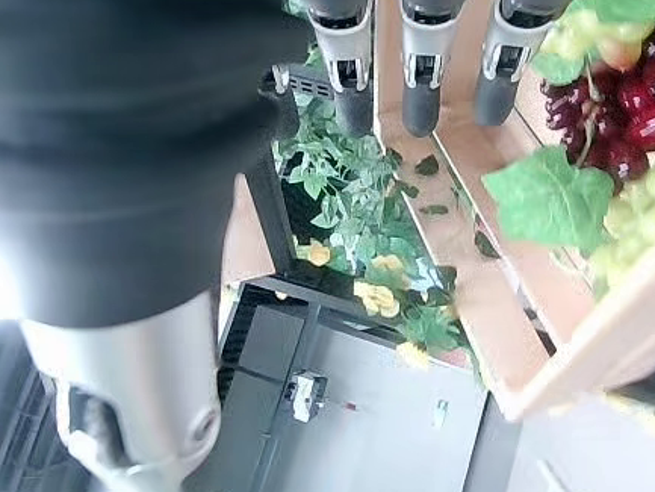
distance camera pixel 179,447
(in centimetres) Just the number.
Answer: 11
Between pixel 572,18 and pixel 518,40, how far is it? (in centimetres) Just the number.
Answer: 6
What distance is there between pixel 569,179 and pixel 203,298? (in centimetres) Just the number.
Answer: 17
